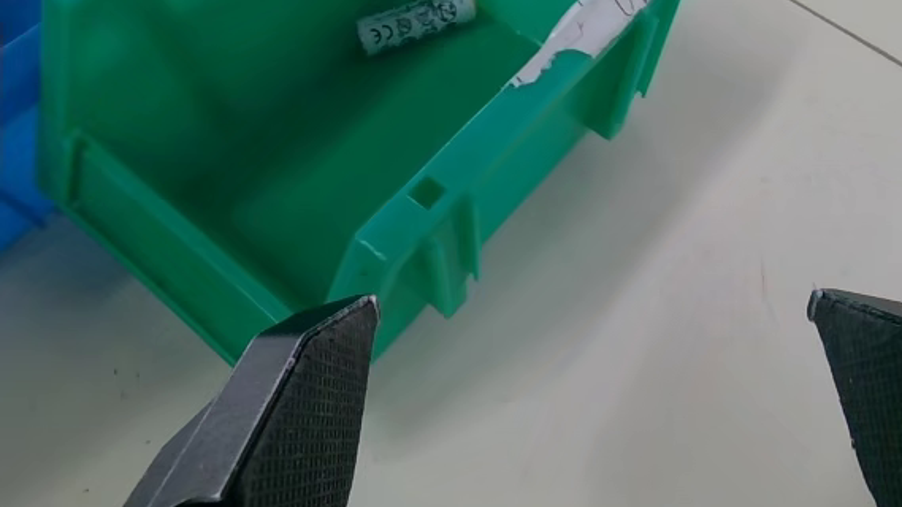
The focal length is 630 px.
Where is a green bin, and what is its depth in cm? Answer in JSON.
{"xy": [397, 211], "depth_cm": 15.4}
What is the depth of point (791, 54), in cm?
26.5
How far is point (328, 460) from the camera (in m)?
0.08
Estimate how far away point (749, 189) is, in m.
0.24
